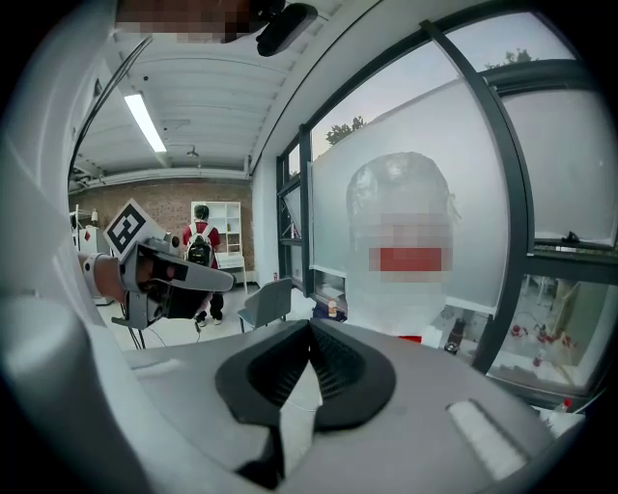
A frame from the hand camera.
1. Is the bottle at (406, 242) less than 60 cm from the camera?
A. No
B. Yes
B
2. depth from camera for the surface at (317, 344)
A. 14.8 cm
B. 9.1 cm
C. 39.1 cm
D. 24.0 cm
B
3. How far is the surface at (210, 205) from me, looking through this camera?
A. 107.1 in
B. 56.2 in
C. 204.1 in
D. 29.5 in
A
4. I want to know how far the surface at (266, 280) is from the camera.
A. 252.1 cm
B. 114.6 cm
A
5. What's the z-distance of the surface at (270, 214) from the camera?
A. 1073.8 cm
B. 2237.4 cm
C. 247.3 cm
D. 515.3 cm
C
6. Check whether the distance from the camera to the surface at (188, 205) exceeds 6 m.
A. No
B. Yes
A
